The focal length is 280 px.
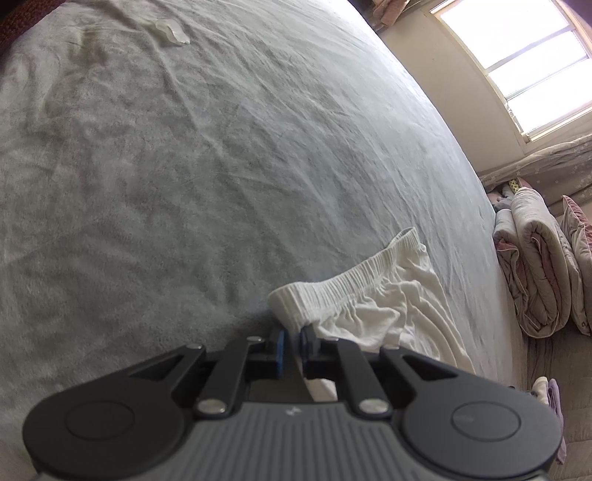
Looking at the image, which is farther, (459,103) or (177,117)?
(459,103)

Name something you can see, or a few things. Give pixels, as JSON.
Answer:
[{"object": "small clear scrap", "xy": [170, 31]}]

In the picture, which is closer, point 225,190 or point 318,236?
point 225,190

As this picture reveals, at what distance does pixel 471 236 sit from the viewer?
0.577m

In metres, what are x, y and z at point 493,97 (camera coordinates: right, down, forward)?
(1.664, -1.347, 1.532)

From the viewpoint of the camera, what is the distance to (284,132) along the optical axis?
23.8cm

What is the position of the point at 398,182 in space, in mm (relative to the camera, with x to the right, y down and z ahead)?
(155, -114, 371)

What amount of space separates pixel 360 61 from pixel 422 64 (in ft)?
6.211

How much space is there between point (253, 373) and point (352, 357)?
3.5cm

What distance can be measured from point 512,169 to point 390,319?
2.300 metres

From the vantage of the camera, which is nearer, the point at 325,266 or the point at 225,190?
the point at 225,190

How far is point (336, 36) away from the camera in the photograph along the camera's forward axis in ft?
1.730

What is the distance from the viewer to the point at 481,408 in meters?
0.051

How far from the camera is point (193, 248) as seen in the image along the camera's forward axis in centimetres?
15.0

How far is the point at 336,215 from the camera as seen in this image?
24.7cm

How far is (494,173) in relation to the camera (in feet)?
5.610

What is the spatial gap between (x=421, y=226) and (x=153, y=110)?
0.360 m

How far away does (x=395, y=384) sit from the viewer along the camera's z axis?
75mm
